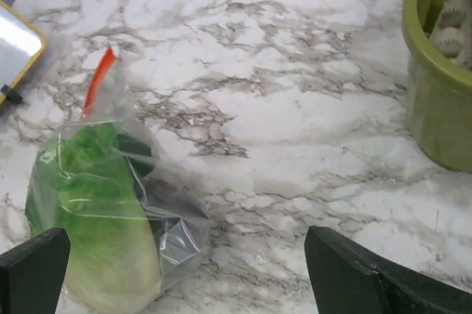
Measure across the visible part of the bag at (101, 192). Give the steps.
Actual size ≈ 14.0 cm
Endpoints: (33, 234), (161, 157)
Apparent size = √((161 - 33)² + (234 - 157)²) = 149 px
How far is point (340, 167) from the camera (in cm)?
41.7
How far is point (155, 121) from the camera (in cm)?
51.8
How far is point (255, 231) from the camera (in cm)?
42.1
